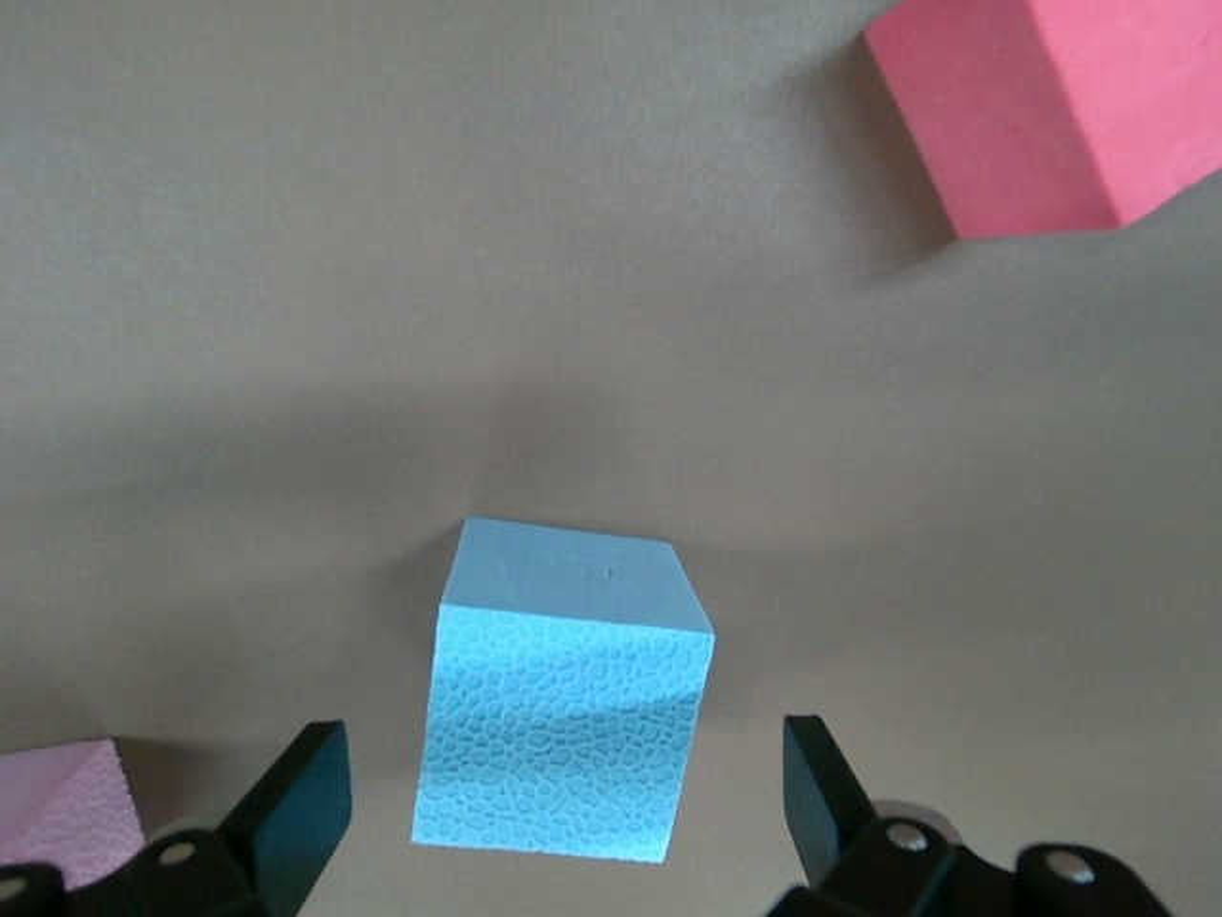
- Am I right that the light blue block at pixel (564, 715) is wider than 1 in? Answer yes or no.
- Yes.
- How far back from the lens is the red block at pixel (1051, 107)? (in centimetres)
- 14.6 cm.
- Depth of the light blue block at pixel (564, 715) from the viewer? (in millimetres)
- 159 mm.
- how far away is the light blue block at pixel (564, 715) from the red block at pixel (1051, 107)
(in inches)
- 6.3 in.
